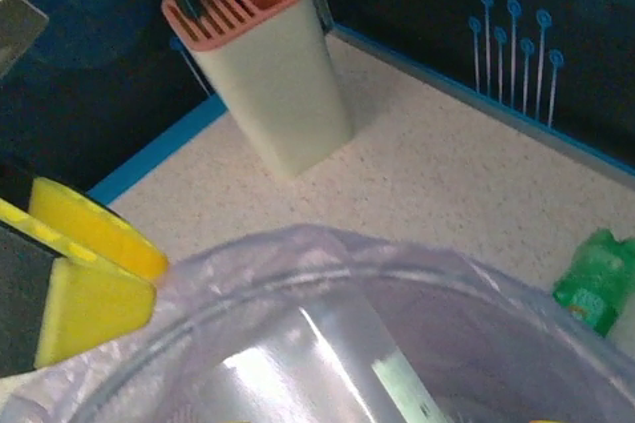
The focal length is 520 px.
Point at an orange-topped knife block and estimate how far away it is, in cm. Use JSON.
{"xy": [261, 49], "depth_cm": 50.4}
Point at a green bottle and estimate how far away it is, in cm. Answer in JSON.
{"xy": [609, 269], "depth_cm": 43.4}
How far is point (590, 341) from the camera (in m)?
0.18
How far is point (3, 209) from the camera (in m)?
0.15
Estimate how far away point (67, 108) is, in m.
0.66
